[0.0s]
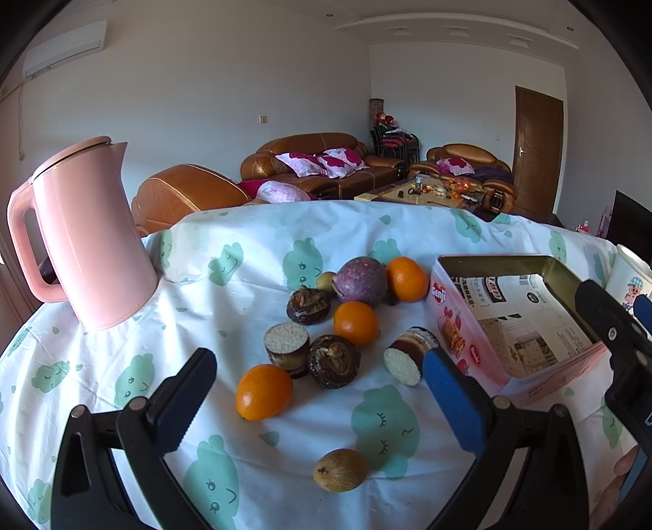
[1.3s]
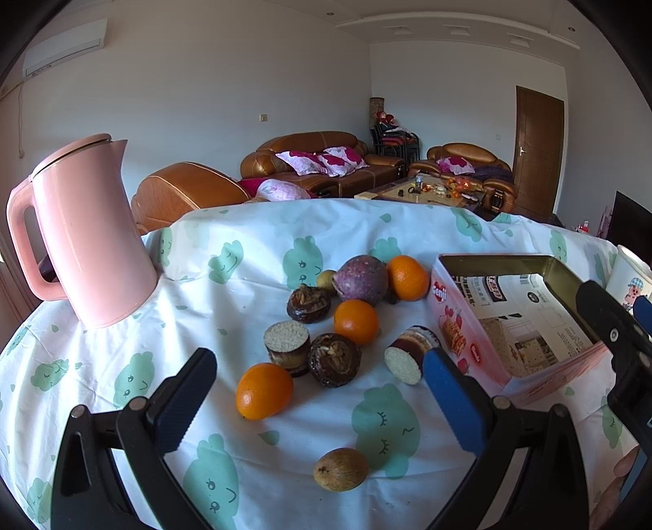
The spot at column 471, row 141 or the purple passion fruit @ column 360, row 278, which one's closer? purple passion fruit @ column 360, row 278
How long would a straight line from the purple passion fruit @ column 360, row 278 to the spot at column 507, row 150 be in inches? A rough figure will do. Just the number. 174
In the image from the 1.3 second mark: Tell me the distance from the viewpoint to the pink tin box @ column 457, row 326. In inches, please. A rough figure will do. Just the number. 7
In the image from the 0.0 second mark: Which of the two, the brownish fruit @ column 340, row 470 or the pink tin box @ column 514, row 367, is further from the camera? pink tin box
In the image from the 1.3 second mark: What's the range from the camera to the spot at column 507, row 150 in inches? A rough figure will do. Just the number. 107
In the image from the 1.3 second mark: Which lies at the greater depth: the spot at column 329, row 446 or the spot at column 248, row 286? spot at column 248, row 286
